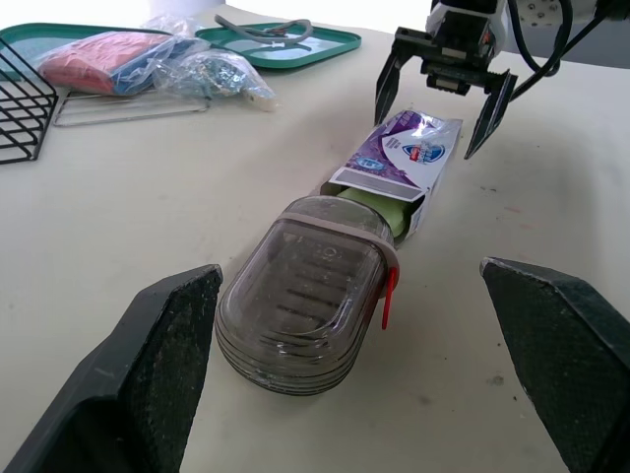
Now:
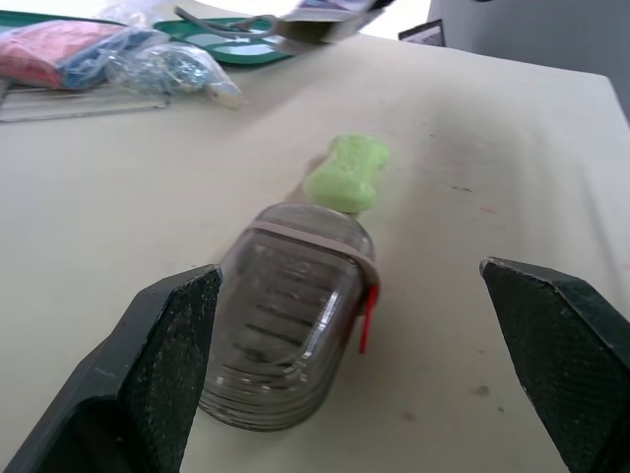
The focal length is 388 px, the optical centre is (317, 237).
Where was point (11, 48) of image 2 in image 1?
[71, 59]
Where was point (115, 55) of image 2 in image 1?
[161, 63]
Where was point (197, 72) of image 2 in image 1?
[235, 77]
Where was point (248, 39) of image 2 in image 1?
[284, 44]
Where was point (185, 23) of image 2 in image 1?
[224, 30]
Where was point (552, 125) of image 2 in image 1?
[589, 124]
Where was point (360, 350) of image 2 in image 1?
[381, 337]
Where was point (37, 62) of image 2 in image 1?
[93, 71]
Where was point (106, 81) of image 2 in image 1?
[153, 87]
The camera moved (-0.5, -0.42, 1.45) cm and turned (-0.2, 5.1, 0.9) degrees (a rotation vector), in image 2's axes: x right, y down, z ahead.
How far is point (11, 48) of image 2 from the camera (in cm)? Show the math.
In image 1: (71, 59)
Lens distortion: too large to triangulate
Estimated depth: about 40.0 cm
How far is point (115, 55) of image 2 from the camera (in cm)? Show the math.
In image 1: (161, 63)
Lens distortion: small
Corrected for the turn = (161, 63) rotated by (0.2, -5.1, -0.9) degrees = (116, 57)
Shift in y = 57 - 55 = 2 px, too small to triangulate
Estimated depth: about 42.9 cm
